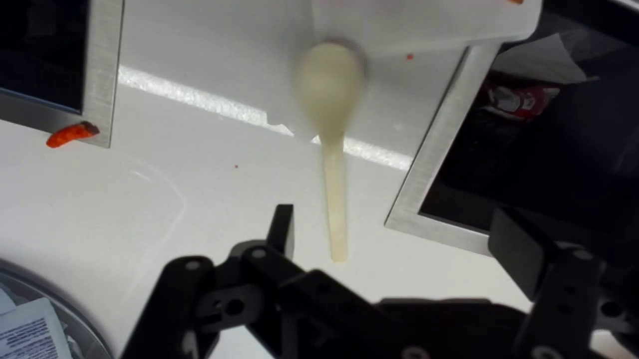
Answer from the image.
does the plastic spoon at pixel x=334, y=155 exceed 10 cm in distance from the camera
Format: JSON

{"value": true}

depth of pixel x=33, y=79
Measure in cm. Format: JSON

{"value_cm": 20.5}

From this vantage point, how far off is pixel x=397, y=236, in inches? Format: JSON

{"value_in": 10.0}

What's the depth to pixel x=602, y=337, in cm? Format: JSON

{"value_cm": 28.1}

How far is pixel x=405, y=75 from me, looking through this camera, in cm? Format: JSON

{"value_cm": 20.9}

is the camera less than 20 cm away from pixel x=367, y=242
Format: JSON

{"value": false}

